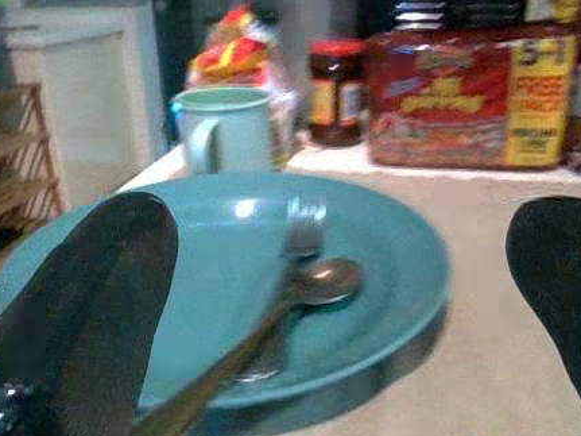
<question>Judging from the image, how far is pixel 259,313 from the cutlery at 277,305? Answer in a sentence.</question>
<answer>The distance from pixel 259,313 to the cutlery at 277,305 is 2.9 cm.</answer>
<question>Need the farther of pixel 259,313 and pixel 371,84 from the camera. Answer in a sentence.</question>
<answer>Looking at pixel 259,313 and pixel 371,84, the one further back is pixel 371,84.</answer>
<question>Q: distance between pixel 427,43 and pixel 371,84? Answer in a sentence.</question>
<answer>In the real scene, pixel 427,43 and pixel 371,84 are separated by 6.2 cm, point to point.</answer>
